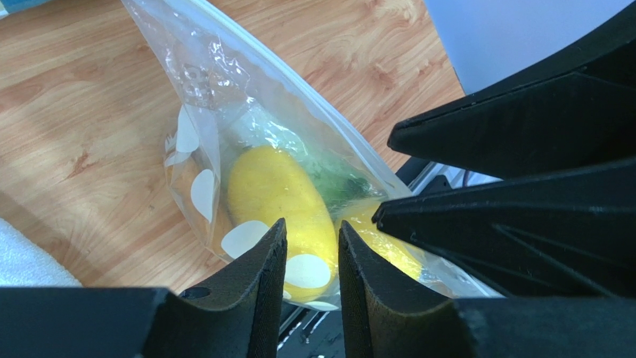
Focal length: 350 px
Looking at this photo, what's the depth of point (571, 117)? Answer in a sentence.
Point (571, 117) is at a depth of 13.0 centimetres.
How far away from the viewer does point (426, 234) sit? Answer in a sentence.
Point (426, 234) appears at a camera distance of 11.5 centimetres.
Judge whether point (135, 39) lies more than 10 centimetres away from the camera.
Yes.
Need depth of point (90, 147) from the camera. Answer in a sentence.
The camera is separated from point (90, 147) by 27.0 centimetres.
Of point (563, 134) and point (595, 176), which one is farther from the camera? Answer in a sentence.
For point (595, 176) versus point (563, 134), the deeper object is point (563, 134).
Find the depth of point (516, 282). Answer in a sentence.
The estimated depth of point (516, 282) from the camera is 11.3 centimetres.
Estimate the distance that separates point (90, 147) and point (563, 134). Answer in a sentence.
The distance from point (90, 147) to point (563, 134) is 30.8 centimetres.
